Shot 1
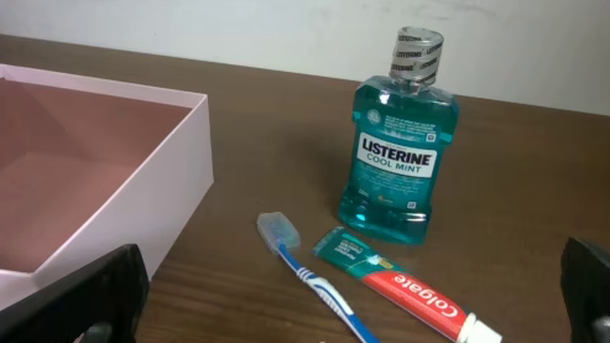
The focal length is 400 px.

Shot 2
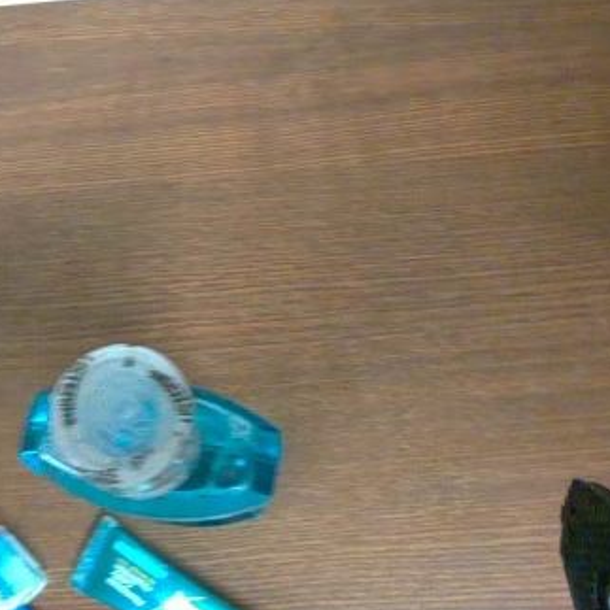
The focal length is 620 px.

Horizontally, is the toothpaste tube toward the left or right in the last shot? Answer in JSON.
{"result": "left"}
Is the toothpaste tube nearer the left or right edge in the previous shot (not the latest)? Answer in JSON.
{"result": "right"}
